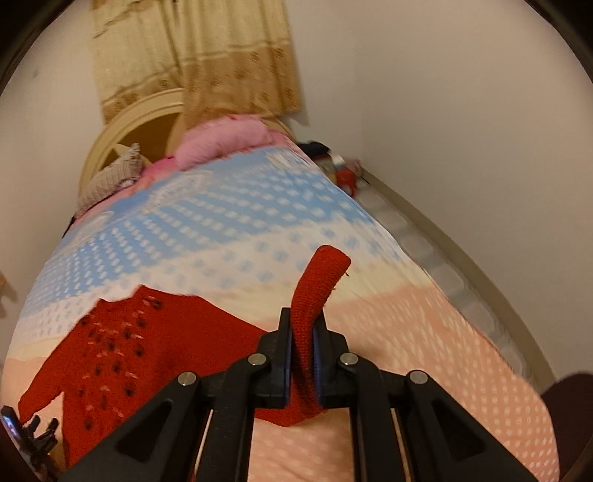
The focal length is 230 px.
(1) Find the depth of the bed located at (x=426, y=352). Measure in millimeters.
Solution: roughly 273 millimeters
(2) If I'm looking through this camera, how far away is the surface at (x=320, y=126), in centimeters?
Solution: roughly 158.9 centimeters
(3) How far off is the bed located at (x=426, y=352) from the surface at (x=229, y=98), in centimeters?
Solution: roughly 166.9 centimeters
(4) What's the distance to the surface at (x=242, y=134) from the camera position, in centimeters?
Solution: roughly 105.0 centimeters
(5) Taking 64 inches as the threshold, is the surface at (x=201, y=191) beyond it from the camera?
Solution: no
